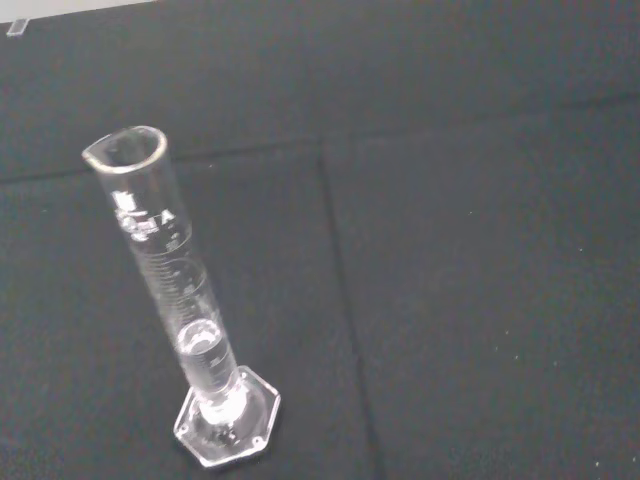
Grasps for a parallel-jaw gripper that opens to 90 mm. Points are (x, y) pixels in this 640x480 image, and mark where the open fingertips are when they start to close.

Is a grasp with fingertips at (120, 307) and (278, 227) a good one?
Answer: No

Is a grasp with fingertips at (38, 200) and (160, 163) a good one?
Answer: No

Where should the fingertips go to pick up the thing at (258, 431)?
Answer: [[84, 234], [211, 192]]

